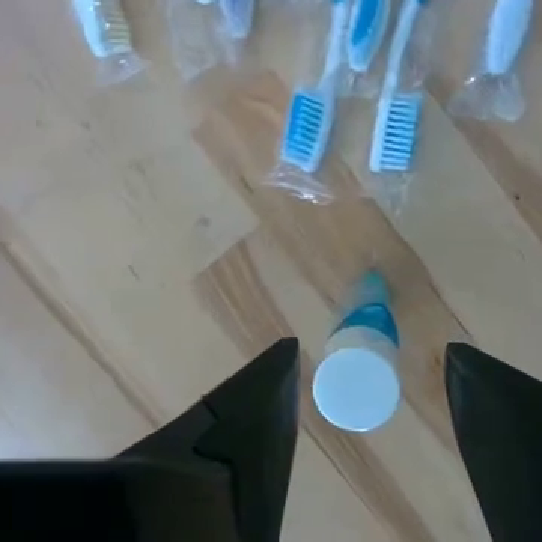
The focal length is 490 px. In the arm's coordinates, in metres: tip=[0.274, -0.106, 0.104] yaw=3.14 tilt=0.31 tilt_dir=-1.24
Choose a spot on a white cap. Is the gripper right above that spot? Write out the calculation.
White cap: pixel (357, 392)
Going straight down, the gripper lands at: (375, 346)
Error right in the image ≈ -0.004 m
Error up in the image ≈ -0.012 m
Image right, in the arm's axes = (cos(yaw), sin(yaw)) = (cos(3.14), sin(3.14)) = (-1.000, 0.002)
Image up, in the arm's axes = (-sin(yaw), cos(yaw)) = (-0.002, -1.000)
Move = error right × image right + error up × image up = -0.004 × (-1.000, 0.002) + (-0.012) × (-0.002, -1.000) = (0.004, 0.012) m
Target = tip + move = (0.274, -0.106) + (0.004, 0.012) = (0.278, -0.094) m
Distance to move = √(0.004² + 0.012²) = 0.013 m
Lined up (within 0.02 m)? 0.013 < 0.02, so yes
